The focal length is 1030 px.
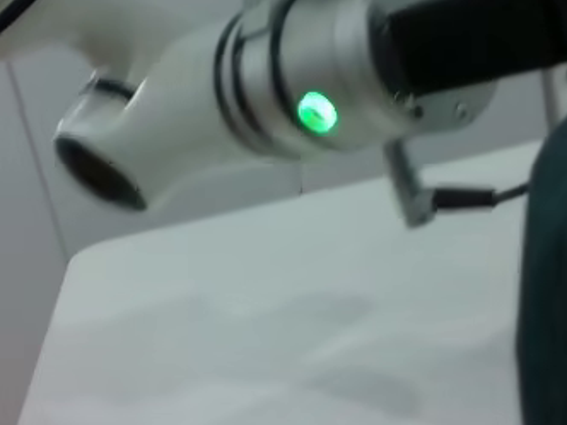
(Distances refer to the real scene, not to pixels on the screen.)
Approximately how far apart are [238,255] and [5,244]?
25.91 inches

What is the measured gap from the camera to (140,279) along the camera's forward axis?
66.1cm

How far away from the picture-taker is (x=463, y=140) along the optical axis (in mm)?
1275

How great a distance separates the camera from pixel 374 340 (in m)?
0.516

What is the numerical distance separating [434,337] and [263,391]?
0.288 feet

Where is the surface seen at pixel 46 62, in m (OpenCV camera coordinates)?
(-0.270, -0.172, 1.181)

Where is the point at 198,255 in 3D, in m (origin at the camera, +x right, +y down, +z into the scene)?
(-0.055, 0.028, 0.673)

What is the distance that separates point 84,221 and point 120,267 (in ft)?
1.757

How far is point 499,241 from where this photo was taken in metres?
0.588

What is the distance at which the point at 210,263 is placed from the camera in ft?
2.144

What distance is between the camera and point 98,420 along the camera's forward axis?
50.4cm

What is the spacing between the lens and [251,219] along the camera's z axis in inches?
27.80

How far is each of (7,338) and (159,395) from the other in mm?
849

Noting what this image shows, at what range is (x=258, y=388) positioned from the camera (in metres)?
0.498

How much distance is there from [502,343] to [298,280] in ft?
0.486

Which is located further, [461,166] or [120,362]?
[461,166]

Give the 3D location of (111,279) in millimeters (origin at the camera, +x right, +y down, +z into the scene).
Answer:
(-112, 43, 673)

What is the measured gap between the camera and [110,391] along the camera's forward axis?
1.735 feet

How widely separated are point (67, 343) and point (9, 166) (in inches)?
25.62
